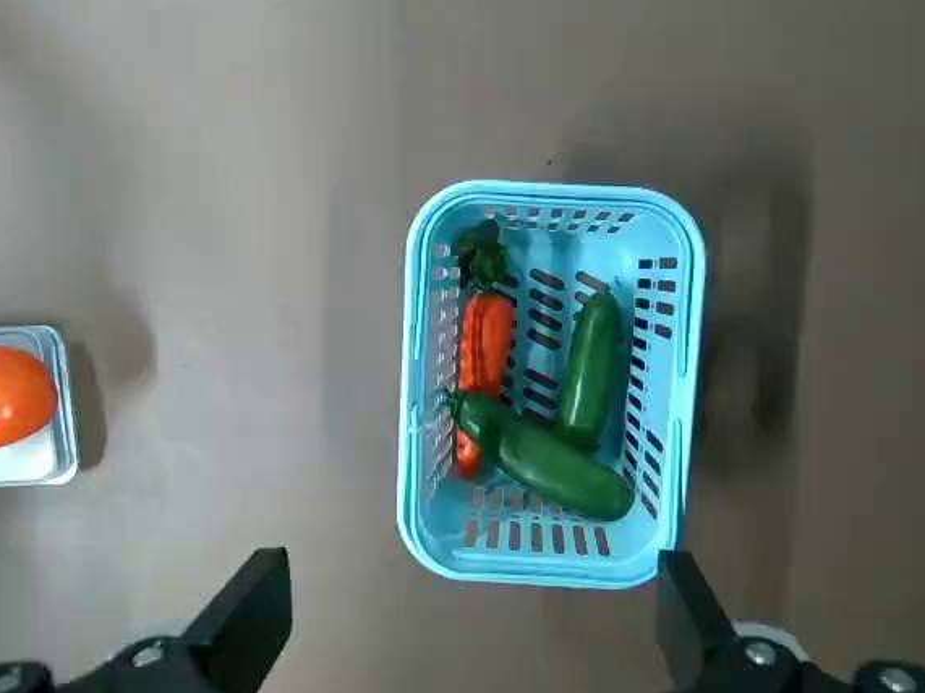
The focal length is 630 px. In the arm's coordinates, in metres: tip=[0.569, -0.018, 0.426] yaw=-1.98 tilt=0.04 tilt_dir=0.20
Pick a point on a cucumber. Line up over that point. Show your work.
Cucumber: at (540, 462)
Going straight down, the gripper lands at: (516, 359)
Gap right in the image: about 0.021 m
Gap up in the image: about -0.075 m
Image right, in the arm's axes = (cos(yaw), sin(yaw)) = (cos(-1.98), sin(-1.98)) = (-0.398, -0.917)
Image up, in the arm's axes = (-sin(yaw), cos(yaw)) = (0.917, -0.398)
Move = gap right * image right + gap up * image up = 0.021 * (-0.398, -0.917) + (-0.075) * (0.917, -0.398) = (-0.077, 0.011) m
Target = tip + move = (0.569, -0.018) + (-0.077, 0.011) = (0.492, -0.007) m
Length of the move = sqrt((-0.077)^2 + 0.011^2) = 0.078 m
Lined up to begin with (within 0.02 m)? 0.078 >= 0.02, so no
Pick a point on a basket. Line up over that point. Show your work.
Basket: at (577, 240)
Going straight down, the gripper lands at: (516, 359)
Gap right in the image: about 0.056 m
Gap up in the image: about 0.108 m
Image right, in the arm's axes = (cos(yaw), sin(yaw)) = (cos(-1.98), sin(-1.98)) = (-0.398, -0.917)
Image up, in the arm's axes = (-sin(yaw), cos(yaw)) = (0.917, -0.398)
Move = gap right * image right + gap up * image up = 0.056 * (-0.398, -0.917) + 0.108 * (0.917, -0.398) = (0.077, -0.094) m
Target = tip + move = (0.569, -0.018) + (0.077, -0.094) = (0.646, -0.112) m
Length of the move = sqrt(0.077^2 + (-0.094)^2) = 0.122 m
Lined up to begin with (within 0.02 m)? 0.122 >= 0.02, so no
